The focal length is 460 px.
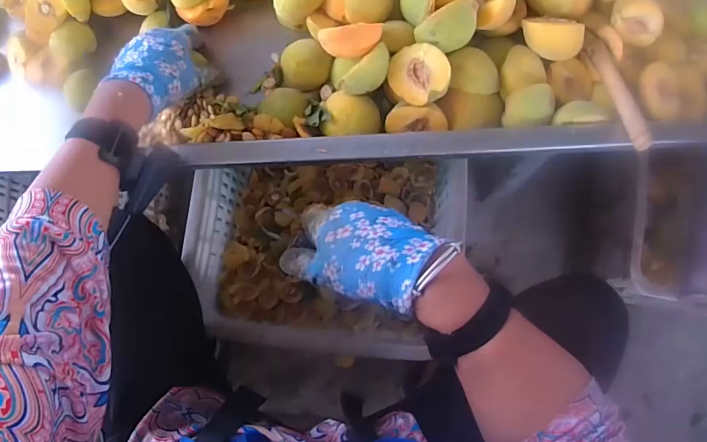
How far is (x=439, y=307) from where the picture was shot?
1.024ft

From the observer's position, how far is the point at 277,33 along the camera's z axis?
0.487 m

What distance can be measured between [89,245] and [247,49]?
0.299 meters

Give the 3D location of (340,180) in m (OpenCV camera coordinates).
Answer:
(-0.020, -0.064, 0.722)

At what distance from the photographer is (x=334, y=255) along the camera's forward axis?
345mm

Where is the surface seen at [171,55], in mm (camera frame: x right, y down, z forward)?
(-167, -155, 384)

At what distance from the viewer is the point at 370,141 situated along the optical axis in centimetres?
39.2

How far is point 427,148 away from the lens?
39.1 cm

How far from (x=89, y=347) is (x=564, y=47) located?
1.559 ft

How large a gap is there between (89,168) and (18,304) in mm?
122

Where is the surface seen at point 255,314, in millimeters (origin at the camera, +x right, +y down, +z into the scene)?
(-138, 138, 652)

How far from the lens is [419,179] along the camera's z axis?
2.455ft

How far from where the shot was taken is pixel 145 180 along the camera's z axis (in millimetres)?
371

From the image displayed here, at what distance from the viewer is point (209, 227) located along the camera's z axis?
61.9 centimetres

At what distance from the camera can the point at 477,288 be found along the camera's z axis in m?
0.322

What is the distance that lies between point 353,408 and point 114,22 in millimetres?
561
